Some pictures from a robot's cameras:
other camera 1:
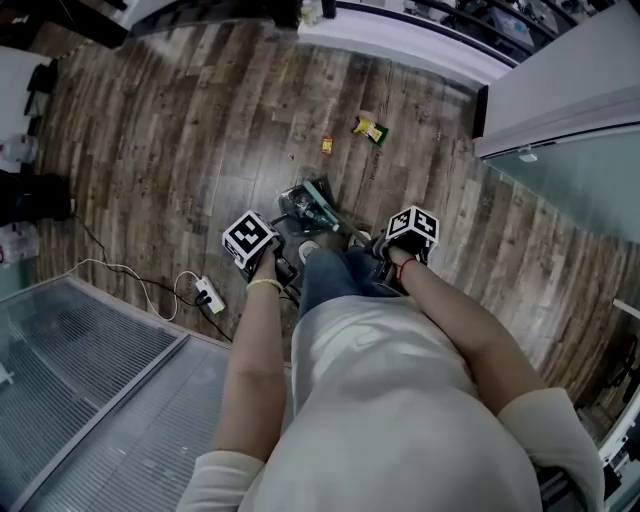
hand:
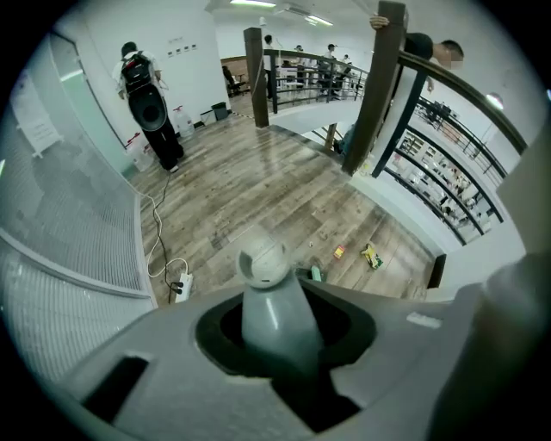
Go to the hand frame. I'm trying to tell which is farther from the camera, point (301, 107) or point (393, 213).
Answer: point (301, 107)
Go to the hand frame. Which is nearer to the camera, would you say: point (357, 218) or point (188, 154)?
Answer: point (357, 218)
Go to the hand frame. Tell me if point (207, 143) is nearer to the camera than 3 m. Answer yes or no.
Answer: yes
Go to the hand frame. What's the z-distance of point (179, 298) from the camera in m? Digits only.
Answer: 0.618
